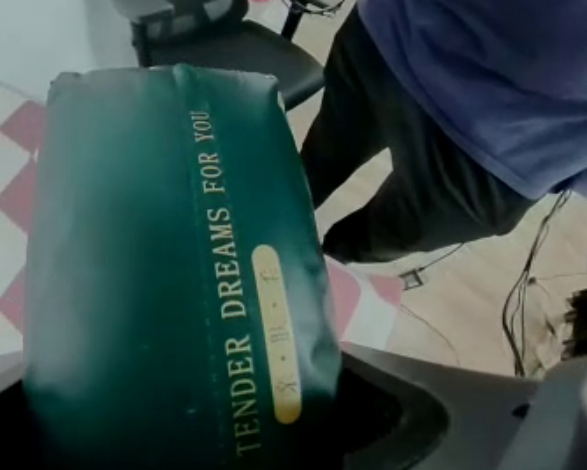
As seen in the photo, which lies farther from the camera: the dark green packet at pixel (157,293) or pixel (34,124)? pixel (34,124)
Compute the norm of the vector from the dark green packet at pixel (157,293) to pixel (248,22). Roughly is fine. 41 inches
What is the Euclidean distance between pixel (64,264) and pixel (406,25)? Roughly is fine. 17 inches
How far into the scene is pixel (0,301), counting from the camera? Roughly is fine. 5 inches
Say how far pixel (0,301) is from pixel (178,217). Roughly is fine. 9 inches
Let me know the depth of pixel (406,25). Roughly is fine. 12 inches
